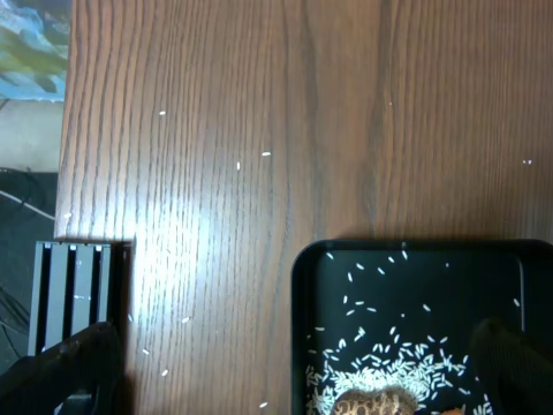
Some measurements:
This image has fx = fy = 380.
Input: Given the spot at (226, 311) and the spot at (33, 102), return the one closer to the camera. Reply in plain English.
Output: The spot at (226, 311) is closest.
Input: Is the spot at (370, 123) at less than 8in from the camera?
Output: Nope.
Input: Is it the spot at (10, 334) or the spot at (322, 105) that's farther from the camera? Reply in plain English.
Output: The spot at (10, 334) is further.
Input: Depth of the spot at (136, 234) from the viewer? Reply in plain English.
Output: The depth is 12.1in.
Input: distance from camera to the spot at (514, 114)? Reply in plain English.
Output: About 11.1in.
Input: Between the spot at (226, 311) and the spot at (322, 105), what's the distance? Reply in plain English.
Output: About 7.1in apart.
